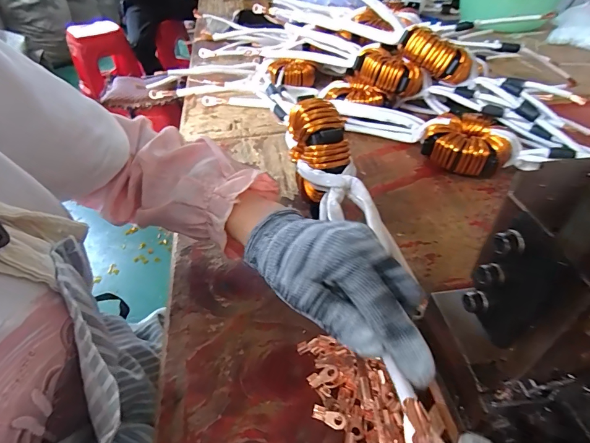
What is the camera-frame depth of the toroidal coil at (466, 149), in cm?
51.6
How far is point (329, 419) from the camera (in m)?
0.265
